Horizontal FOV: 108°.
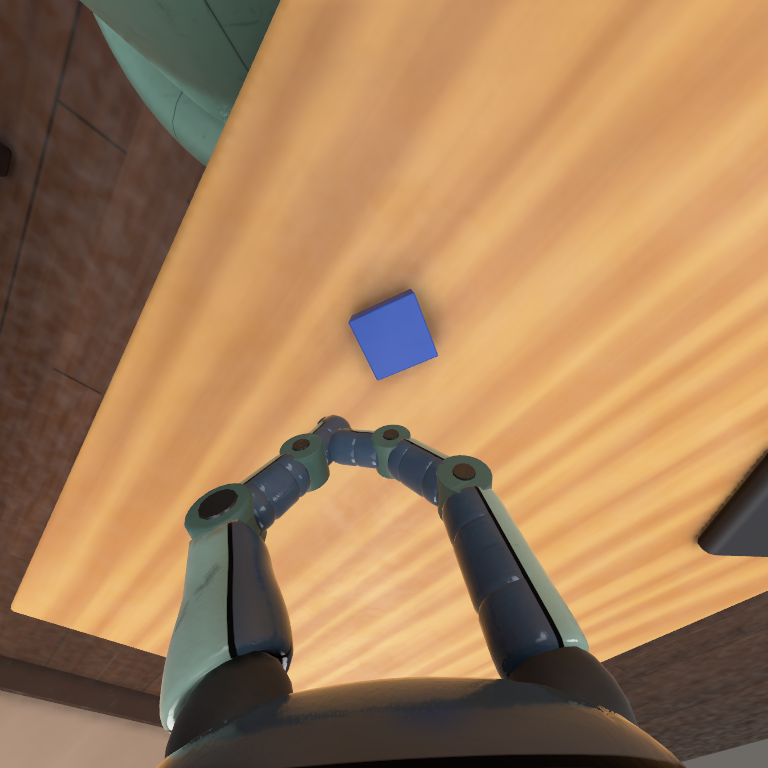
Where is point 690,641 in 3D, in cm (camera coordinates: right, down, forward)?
(148.2, 124.5, 134.1)

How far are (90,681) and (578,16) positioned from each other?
8.791 ft

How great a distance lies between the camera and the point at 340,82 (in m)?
0.139

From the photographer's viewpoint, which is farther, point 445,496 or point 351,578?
point 351,578

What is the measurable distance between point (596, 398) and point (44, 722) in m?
2.593

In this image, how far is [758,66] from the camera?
139 millimetres

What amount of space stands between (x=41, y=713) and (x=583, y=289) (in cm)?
263.4

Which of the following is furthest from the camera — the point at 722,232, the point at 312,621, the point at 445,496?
the point at 312,621

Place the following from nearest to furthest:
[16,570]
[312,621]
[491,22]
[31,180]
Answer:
[491,22] < [312,621] < [31,180] < [16,570]

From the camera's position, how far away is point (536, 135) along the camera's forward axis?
5.87 inches

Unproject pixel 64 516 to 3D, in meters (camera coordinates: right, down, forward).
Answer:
(-0.307, 0.127, 0.267)

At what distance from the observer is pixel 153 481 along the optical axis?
0.818 ft

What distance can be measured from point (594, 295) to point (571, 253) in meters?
0.034

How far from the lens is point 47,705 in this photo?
52.45 inches

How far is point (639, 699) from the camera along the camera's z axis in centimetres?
162.3

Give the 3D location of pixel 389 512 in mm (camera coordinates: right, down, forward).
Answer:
(5, 125, 269)

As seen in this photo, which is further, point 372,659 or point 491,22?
point 372,659

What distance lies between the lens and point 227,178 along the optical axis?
0.156m

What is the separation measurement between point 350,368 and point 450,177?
13.1 cm

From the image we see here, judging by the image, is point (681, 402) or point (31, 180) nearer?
point (681, 402)

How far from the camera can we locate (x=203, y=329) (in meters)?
0.192

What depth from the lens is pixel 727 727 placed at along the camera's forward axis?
1827mm

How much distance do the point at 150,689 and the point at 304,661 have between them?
6.661ft
